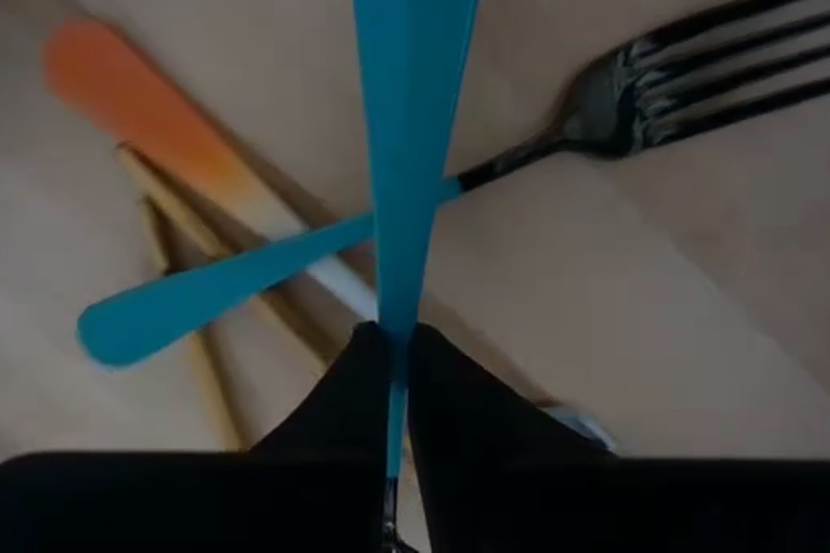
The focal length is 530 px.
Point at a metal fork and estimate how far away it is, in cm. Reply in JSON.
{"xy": [617, 120], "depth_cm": 10.3}
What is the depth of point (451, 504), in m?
0.07
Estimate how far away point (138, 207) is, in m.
0.12
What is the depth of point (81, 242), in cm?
13.0
